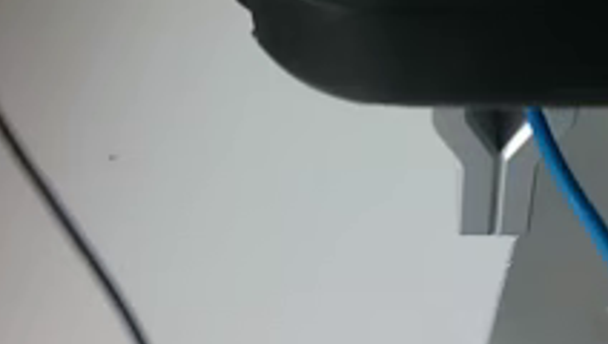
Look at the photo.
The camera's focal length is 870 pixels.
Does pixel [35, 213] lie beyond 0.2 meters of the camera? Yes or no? Yes.
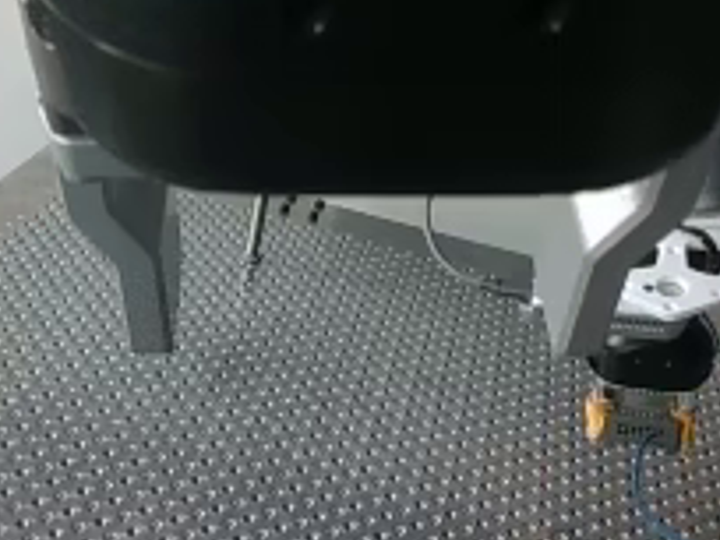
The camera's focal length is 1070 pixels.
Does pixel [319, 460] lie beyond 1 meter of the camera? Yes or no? No.
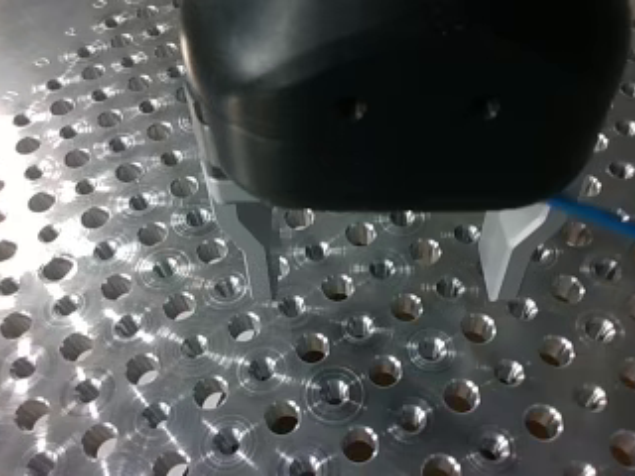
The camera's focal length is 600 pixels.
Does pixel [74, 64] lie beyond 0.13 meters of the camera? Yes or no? Yes.
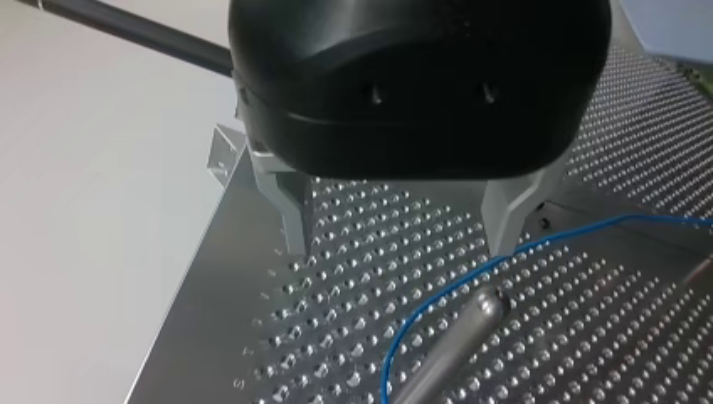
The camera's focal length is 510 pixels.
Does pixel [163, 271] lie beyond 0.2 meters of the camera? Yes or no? Yes.
